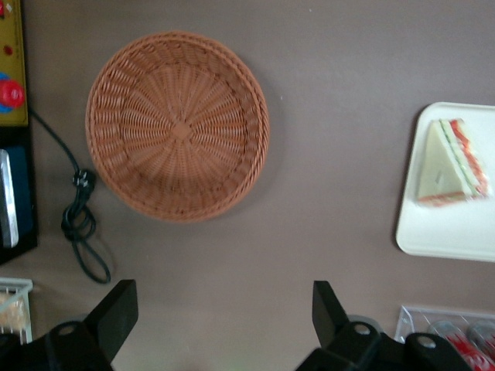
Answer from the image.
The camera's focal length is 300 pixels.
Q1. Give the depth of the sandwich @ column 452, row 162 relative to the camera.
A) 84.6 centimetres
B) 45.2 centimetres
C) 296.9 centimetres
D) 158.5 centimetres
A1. B

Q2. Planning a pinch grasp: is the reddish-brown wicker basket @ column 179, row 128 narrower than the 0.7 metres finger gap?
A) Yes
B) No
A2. A

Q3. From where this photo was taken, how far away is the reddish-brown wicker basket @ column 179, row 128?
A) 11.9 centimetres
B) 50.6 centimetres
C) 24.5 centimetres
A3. B

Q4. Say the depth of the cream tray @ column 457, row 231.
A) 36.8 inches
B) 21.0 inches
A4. B

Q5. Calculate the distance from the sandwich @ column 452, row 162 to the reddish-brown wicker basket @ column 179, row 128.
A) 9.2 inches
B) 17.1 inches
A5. B

